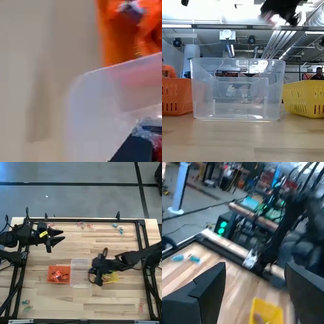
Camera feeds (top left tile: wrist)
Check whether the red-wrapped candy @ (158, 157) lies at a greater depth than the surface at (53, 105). No.
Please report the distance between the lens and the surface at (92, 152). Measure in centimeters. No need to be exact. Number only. 32
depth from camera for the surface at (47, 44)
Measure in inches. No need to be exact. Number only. 16
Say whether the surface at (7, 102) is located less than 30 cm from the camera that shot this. No.
